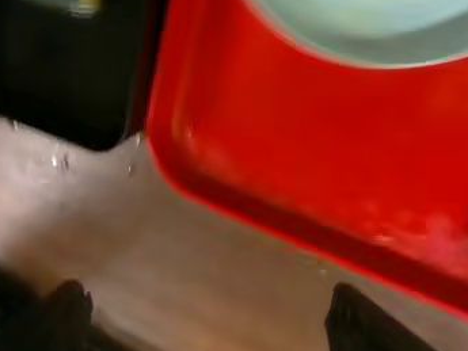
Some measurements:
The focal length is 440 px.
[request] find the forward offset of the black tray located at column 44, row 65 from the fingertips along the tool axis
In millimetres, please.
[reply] Approximately 270 mm.
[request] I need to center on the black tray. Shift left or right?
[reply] Left.
